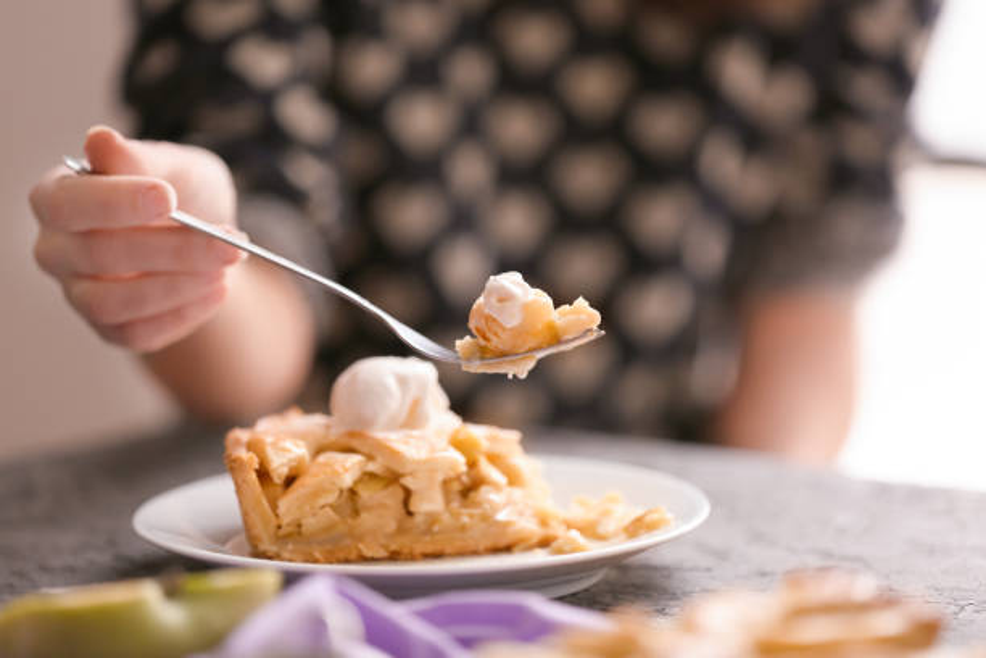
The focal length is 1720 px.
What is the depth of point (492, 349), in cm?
55.5
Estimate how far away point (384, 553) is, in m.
0.56
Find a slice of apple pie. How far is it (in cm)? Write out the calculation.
Pixel: (403, 479)
Edge pixels: (226, 457), (667, 515)
Apparent span = sqrt((667 - 226)**2 + (515 - 457)**2) = 445 px
Actual span ~ 14.5 cm
Distance = focal length * actual span / apparent span = 1720 * 14.5 / 445 = 56.0 cm
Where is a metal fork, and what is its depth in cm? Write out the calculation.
Pixel: (348, 295)
Edge pixels: (63, 160), (580, 344)
Apparent span = sqrt((580 - 63)**2 + (344 - 160)**2) = 549 px
Actual span ~ 18.4 cm
Distance = focal length * actual span / apparent span = 1720 * 18.4 / 549 = 57.6 cm
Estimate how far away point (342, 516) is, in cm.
55.9
